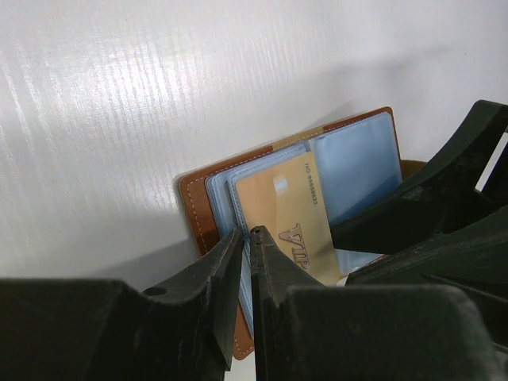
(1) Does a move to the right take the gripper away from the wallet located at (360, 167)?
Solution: No.
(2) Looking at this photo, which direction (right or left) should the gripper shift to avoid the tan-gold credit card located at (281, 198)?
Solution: Left.
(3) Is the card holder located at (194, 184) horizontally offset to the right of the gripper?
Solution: No.
